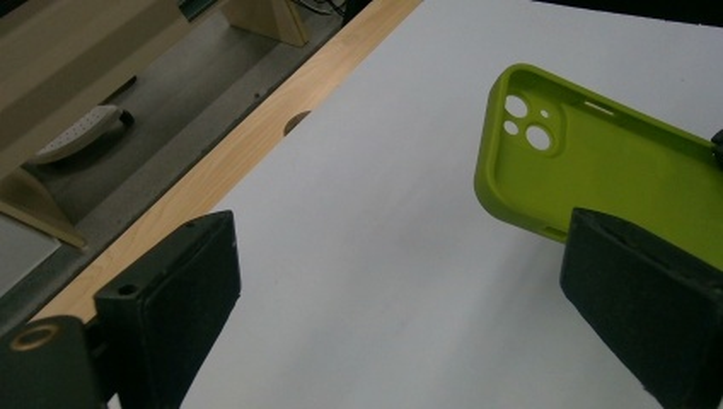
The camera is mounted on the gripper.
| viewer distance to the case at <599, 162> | 0.17 metres |
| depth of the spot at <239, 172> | 0.41 metres |
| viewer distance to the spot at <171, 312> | 0.07 metres |
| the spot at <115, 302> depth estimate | 0.06 metres |
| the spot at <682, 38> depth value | 0.32 metres |
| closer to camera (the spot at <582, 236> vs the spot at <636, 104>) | the spot at <582, 236> |
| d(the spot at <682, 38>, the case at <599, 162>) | 0.26 metres |
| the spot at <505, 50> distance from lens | 0.37 metres |
